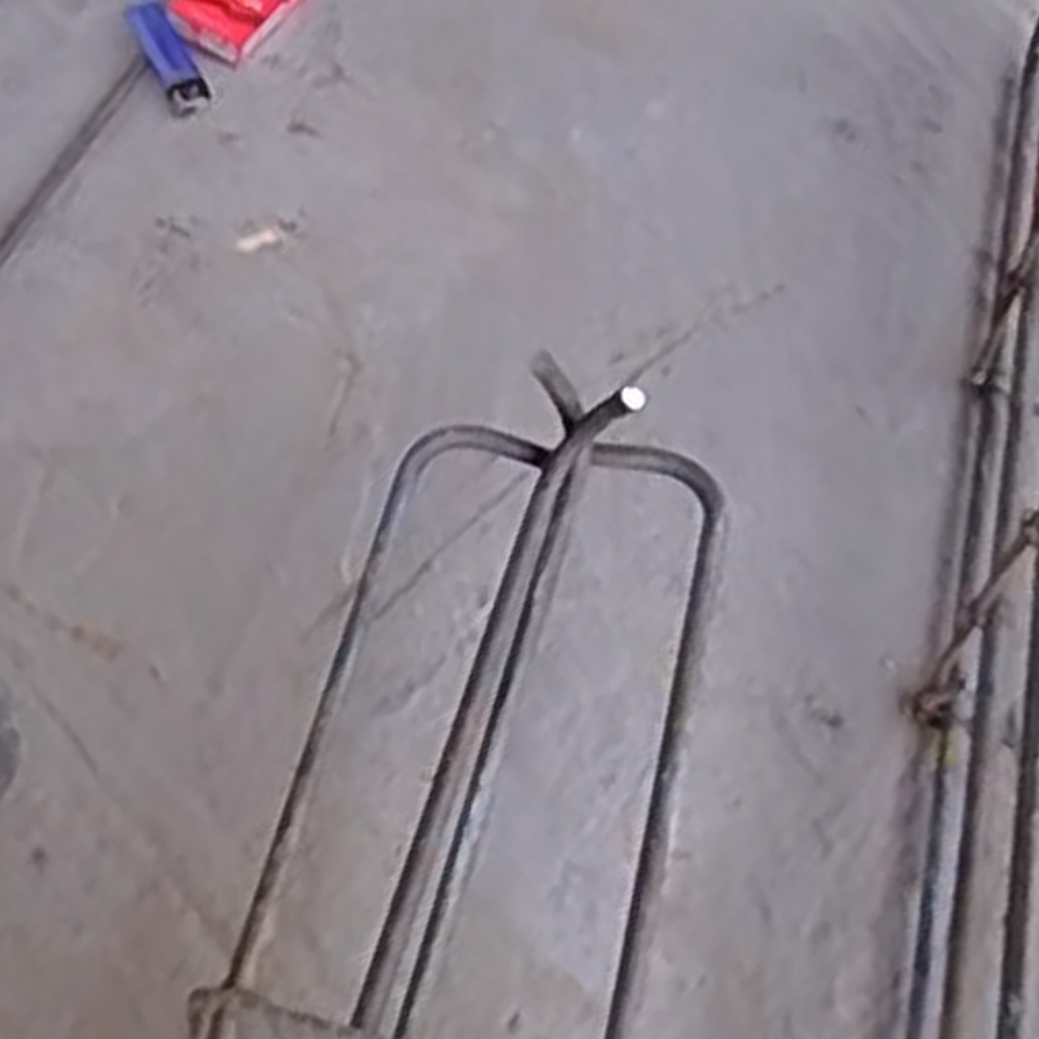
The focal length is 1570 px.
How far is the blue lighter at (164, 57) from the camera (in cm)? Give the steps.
Endpoints: (136, 2), (199, 109)
Physical size ≈ 7.6 cm
Apparent size = √((199 − 136)² + (109 − 2)²) = 124 px
Depth = focal length × physical size / apparent size = 1570 × 7.6 / 124 = 96.2 cm
